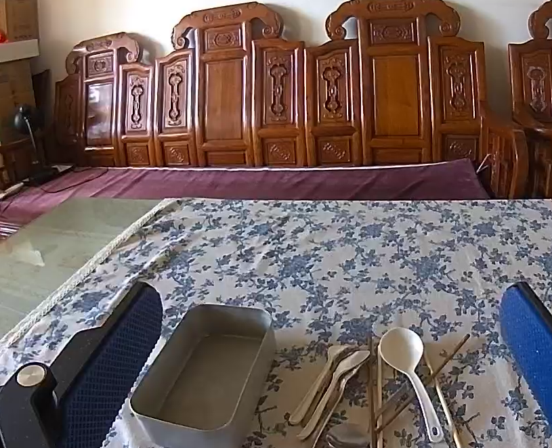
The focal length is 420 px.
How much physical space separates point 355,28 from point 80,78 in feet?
4.716

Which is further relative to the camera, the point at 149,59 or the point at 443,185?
the point at 149,59

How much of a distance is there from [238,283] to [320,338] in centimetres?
20.8

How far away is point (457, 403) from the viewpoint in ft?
1.371

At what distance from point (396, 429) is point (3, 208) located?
178.2cm

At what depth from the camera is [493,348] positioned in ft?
1.578

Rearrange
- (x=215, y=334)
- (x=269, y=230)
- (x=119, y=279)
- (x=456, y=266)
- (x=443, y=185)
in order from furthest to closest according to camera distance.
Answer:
(x=443, y=185)
(x=269, y=230)
(x=119, y=279)
(x=456, y=266)
(x=215, y=334)

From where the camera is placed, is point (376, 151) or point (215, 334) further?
point (376, 151)

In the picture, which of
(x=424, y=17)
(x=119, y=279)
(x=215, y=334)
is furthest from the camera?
(x=424, y=17)

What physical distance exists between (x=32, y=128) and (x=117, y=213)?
3.847ft

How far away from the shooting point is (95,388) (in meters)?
0.086

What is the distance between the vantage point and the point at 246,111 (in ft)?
5.535

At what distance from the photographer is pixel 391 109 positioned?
150.1 centimetres

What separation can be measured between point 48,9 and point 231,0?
3.897 feet

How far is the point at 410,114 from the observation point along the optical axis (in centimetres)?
148.1

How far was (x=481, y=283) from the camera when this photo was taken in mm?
618

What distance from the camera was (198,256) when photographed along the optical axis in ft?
2.700

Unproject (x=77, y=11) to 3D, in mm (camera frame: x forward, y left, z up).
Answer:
(1852, 1111, 1084)

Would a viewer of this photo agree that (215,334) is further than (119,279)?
No

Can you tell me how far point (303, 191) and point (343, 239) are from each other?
22.88 inches

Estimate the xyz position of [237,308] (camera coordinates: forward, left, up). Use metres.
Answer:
(0.568, 0.054, -0.117)

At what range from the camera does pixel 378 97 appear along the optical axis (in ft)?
4.943

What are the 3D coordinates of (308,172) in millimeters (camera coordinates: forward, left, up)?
(1540, -120, 189)
